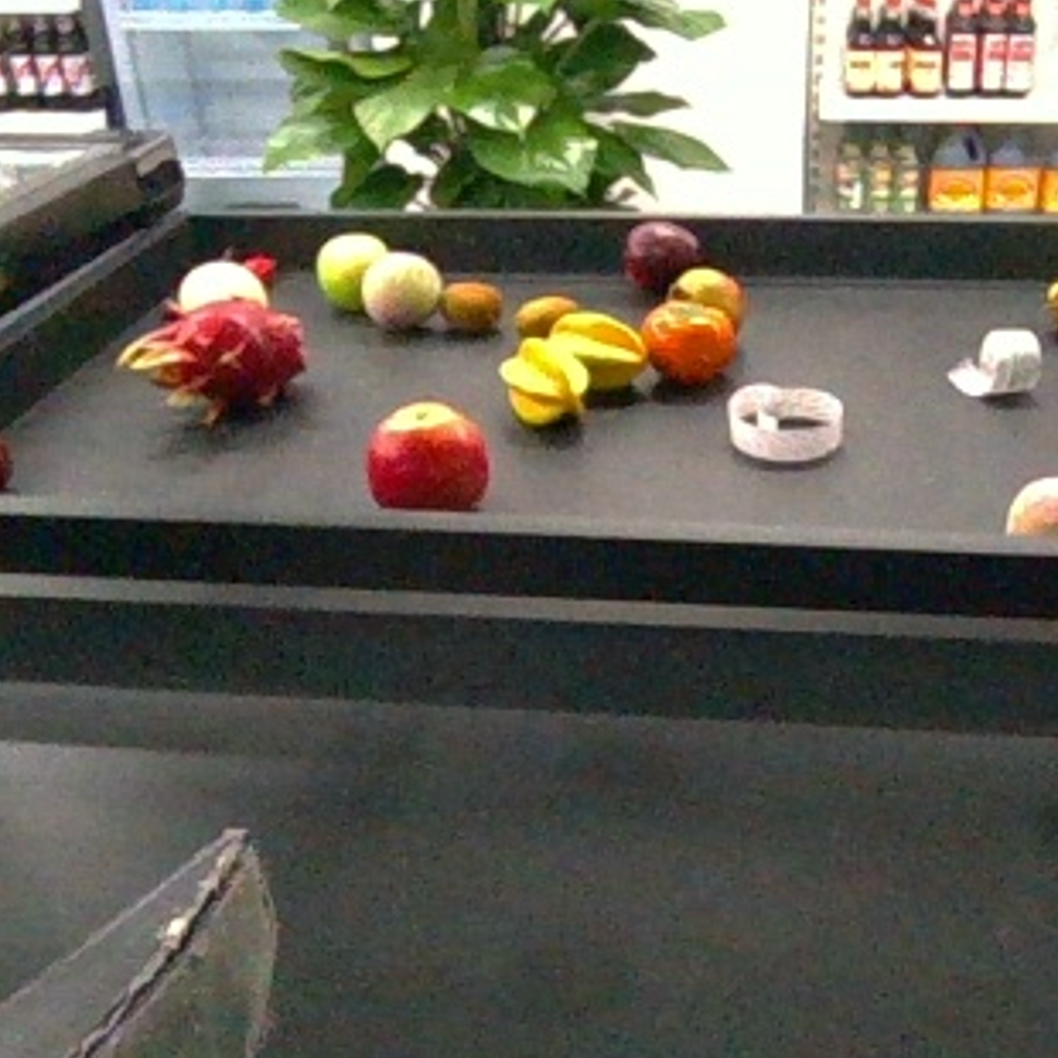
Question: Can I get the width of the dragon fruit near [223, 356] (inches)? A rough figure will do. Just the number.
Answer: 5

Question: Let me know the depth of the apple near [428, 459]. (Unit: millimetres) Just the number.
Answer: 1065

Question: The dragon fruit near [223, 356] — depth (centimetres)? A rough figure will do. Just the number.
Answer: 123

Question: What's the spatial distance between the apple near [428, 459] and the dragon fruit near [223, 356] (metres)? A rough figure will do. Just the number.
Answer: 0.29

